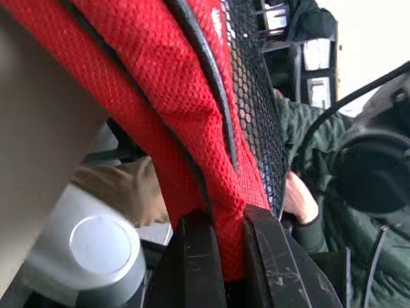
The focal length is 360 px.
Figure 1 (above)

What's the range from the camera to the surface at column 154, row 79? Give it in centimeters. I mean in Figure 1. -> It's about 6.7 centimetres away.
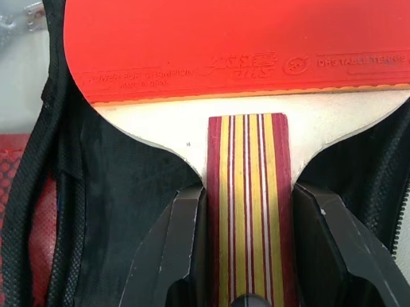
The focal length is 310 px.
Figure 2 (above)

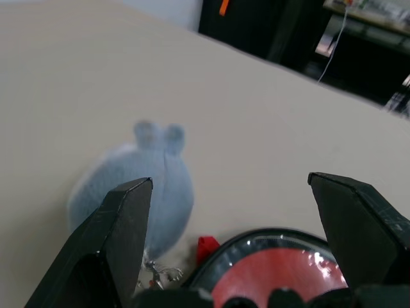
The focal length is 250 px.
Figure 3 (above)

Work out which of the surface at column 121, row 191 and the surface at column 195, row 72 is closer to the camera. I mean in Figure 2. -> The surface at column 195, row 72 is closer.
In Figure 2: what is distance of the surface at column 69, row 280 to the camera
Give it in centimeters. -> About 14.0 centimetres.
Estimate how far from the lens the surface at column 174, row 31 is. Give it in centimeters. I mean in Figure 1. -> I'd estimate 6.5 centimetres.
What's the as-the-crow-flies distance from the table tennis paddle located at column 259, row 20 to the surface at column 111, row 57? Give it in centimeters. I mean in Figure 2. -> Around 5.1 centimetres, point to point.
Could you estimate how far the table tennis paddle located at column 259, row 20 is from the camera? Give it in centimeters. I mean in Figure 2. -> 10.1 centimetres.
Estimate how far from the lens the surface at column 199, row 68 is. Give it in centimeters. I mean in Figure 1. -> Estimated at 7.0 centimetres.
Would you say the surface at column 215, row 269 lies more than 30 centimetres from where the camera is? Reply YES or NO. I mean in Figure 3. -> NO.
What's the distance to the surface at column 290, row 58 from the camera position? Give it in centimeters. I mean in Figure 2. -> Depth: 9.9 centimetres.
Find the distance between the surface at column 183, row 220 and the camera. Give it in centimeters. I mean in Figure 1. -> It's roughly 7.9 centimetres from the lens.
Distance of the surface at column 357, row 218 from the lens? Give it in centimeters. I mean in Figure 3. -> Roughly 7.4 centimetres from the viewpoint.
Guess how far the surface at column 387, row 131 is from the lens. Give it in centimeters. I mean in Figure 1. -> It's roughly 24.6 centimetres from the lens.
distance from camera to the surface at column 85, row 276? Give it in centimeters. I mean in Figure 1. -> Around 31.8 centimetres.
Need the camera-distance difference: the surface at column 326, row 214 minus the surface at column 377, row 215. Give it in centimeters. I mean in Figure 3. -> Roughly 2.7 centimetres.
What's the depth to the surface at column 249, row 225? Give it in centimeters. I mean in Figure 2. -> About 8.1 centimetres.
